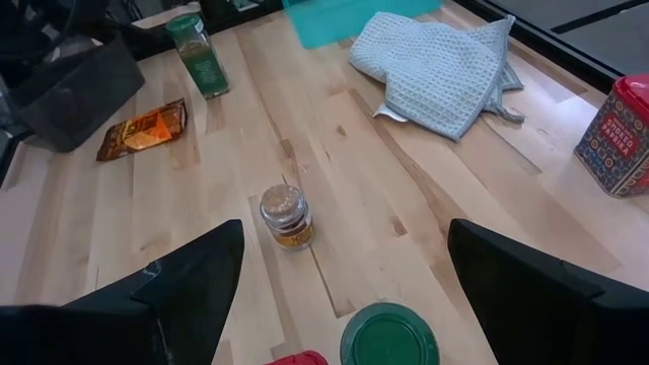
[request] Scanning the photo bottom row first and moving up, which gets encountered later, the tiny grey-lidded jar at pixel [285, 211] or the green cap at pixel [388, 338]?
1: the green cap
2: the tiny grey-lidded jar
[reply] 2: the tiny grey-lidded jar
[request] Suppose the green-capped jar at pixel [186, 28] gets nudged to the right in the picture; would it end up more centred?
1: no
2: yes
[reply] 2: yes
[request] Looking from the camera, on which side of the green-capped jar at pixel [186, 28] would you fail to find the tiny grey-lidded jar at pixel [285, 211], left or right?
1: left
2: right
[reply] 1: left
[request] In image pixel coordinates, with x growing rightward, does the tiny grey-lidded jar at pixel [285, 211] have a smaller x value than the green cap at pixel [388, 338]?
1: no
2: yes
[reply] 2: yes
